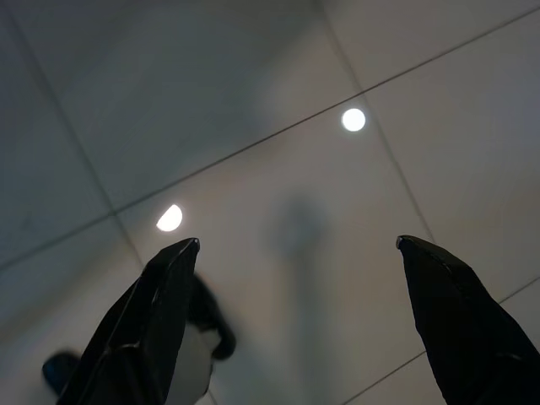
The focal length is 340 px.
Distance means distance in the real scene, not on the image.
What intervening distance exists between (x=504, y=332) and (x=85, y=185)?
2.258 feet

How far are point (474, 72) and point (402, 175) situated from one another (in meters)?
0.35

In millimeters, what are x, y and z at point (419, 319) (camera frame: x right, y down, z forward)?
(43, 35, 97)

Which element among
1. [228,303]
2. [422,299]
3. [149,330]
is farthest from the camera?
[228,303]

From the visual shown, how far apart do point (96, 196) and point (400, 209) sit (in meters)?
0.60

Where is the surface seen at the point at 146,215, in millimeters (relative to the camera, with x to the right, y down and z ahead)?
(-232, 32, 641)

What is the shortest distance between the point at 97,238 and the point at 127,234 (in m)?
0.05

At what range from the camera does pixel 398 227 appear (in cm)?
71.3

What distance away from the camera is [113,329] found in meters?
0.07

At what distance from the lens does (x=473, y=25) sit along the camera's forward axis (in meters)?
0.86

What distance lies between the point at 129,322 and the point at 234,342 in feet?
1.99

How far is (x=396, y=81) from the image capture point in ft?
2.54

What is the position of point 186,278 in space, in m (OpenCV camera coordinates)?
(-0.025, 0.024, 0.100)

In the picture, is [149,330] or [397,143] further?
[397,143]

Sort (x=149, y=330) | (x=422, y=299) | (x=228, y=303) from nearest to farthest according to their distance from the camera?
(x=149, y=330), (x=422, y=299), (x=228, y=303)

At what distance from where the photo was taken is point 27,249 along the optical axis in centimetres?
60.8

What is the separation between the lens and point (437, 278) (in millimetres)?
89

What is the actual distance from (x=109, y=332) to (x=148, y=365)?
1.1 centimetres

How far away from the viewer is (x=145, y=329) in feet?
0.23

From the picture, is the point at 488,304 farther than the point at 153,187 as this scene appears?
No

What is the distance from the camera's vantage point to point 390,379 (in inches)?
27.38

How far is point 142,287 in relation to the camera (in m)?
0.08

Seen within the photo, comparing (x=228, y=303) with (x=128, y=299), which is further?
(x=228, y=303)
